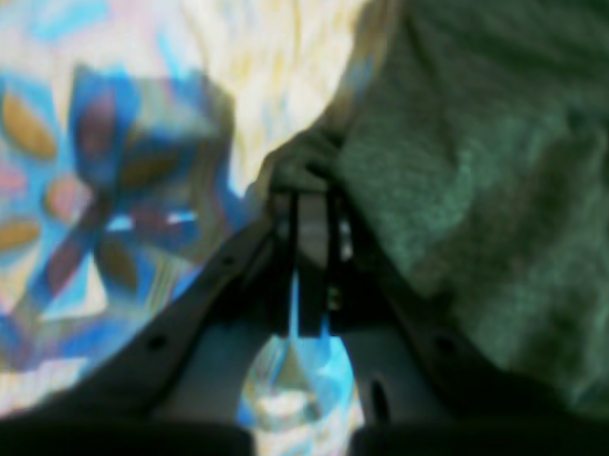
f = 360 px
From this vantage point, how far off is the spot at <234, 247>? 0.090 meters
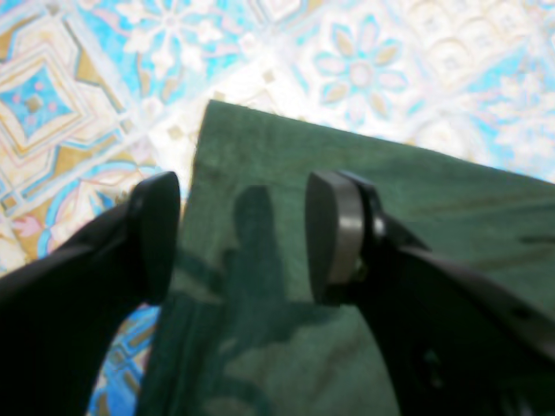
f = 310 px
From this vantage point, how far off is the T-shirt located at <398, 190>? 0.213 meters
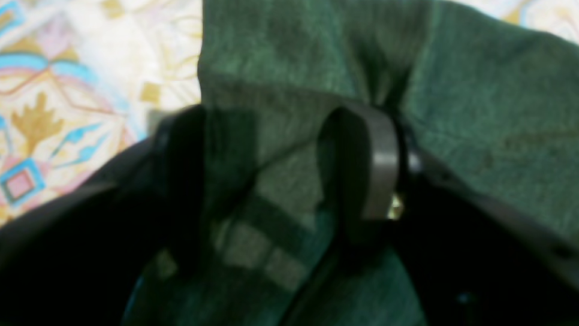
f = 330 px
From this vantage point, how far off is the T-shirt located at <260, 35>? 0.107 meters
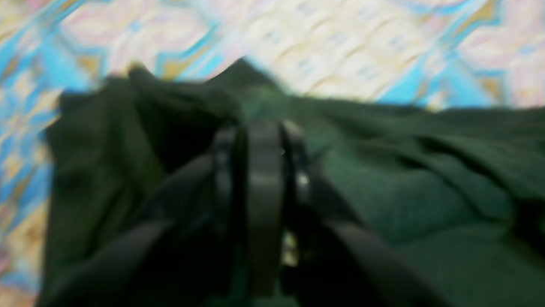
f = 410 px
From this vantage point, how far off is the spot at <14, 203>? 0.220 meters
